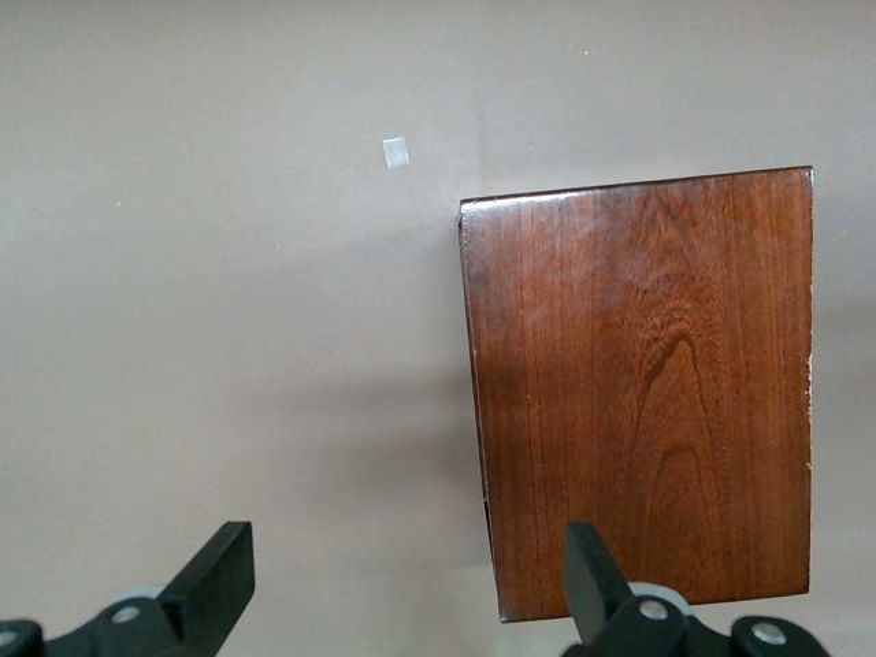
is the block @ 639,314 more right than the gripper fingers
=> Yep
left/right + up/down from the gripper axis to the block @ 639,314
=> 0.158m right / 0.057m up
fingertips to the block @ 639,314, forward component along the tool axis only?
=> 0.238m
